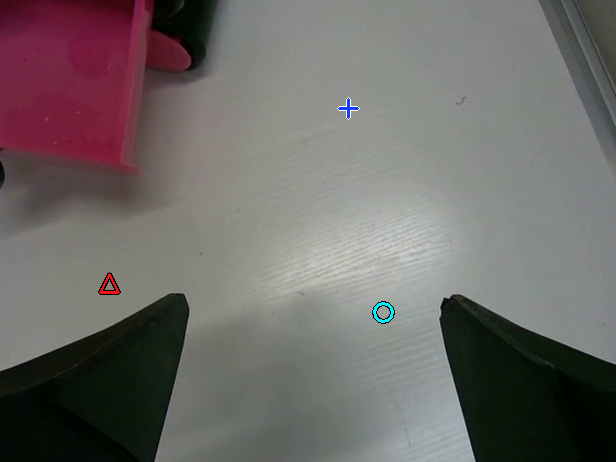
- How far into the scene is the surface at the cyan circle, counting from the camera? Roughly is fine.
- Approximately 12 inches.
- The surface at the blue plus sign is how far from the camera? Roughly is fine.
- It's about 13 inches away.
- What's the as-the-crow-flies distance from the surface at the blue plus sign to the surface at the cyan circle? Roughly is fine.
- Roughly 6 inches in a straight line.
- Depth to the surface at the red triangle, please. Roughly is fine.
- Its depth is about 12 inches.
